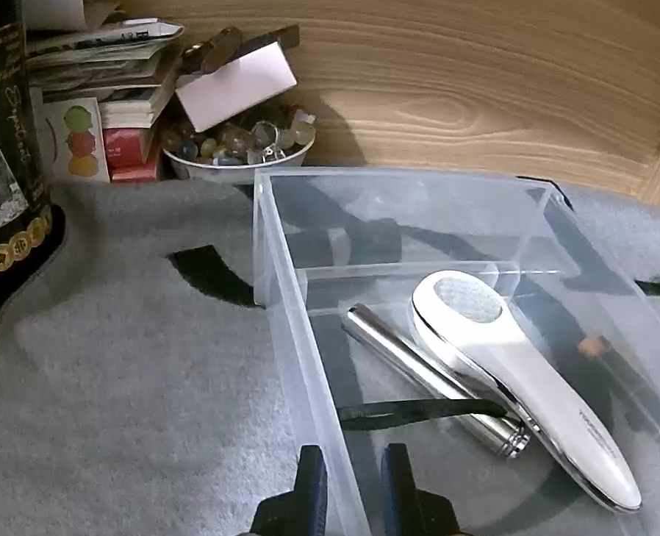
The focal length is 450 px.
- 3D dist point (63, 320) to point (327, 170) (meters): 0.152
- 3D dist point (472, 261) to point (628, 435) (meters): 0.132
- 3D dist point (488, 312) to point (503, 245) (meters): 0.069
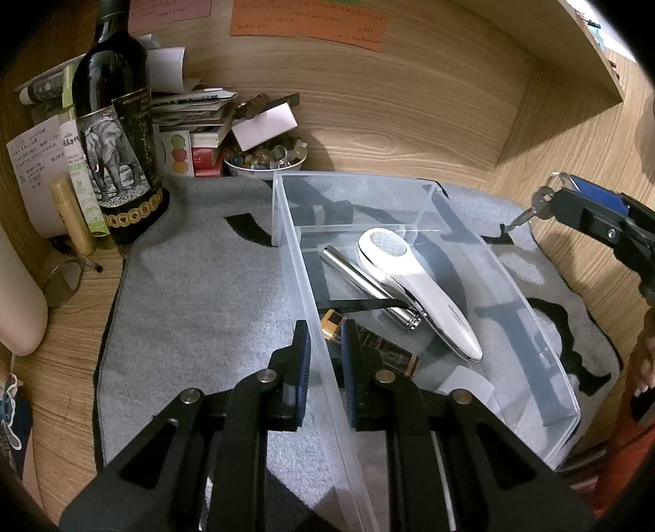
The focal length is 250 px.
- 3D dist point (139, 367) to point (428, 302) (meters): 0.228
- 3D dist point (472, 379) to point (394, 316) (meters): 0.081
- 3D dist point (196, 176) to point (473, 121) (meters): 0.465
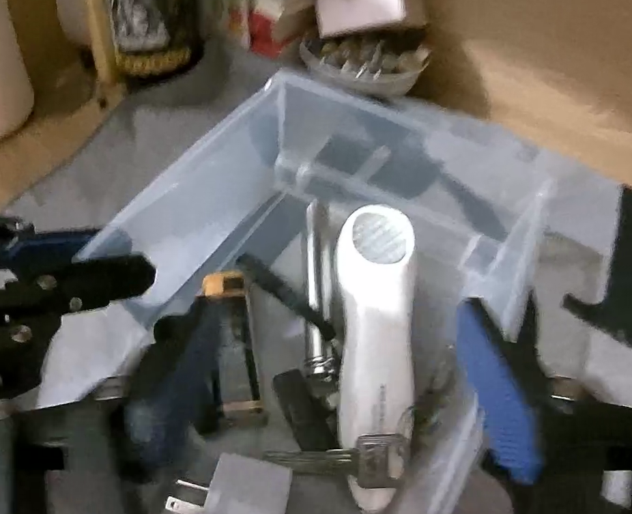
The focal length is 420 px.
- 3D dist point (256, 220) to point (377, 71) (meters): 0.150
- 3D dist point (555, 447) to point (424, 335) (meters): 0.159
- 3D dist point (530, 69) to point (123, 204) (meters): 0.345
